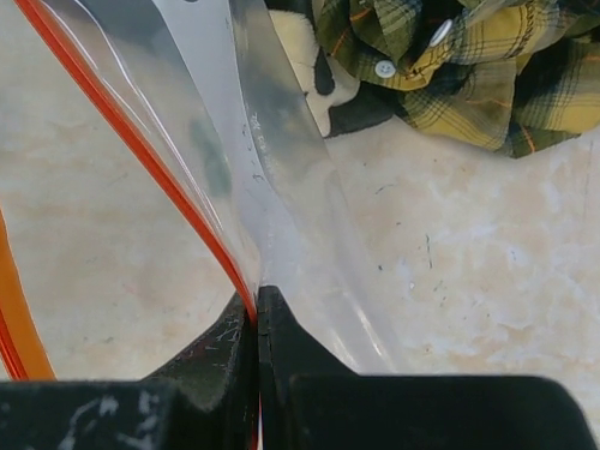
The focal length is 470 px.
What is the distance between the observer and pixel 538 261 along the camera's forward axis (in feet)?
1.175

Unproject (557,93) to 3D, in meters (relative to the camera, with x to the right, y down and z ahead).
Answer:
(0.173, -0.089, 0.326)

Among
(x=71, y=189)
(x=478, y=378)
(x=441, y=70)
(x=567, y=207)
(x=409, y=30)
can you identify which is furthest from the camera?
(x=567, y=207)

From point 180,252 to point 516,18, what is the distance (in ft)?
0.788

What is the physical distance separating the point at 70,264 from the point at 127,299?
0.045m

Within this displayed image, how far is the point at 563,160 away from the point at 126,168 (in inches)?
12.98

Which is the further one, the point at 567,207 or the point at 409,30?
the point at 567,207

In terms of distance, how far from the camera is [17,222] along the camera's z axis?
0.299 m

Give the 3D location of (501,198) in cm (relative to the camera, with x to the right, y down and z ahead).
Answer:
(15.1, -2.0, 36.2)

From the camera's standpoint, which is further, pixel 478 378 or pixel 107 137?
pixel 107 137

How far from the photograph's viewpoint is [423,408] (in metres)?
0.033

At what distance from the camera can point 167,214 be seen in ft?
1.040

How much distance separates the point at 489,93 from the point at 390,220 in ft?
0.344

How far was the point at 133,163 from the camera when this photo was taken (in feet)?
1.047

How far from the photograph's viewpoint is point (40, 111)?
31.4 cm

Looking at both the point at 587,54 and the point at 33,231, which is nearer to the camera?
the point at 33,231

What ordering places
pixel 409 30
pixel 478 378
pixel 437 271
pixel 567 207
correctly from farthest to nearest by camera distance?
pixel 567 207, pixel 437 271, pixel 409 30, pixel 478 378

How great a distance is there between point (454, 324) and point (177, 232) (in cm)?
20.5

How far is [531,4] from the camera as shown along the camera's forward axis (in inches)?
10.03

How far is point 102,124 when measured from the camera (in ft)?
1.050

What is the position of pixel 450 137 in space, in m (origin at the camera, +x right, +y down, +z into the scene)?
(0.113, -0.066, 0.363)

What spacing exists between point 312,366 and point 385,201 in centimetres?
27.2

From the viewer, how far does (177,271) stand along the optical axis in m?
0.312
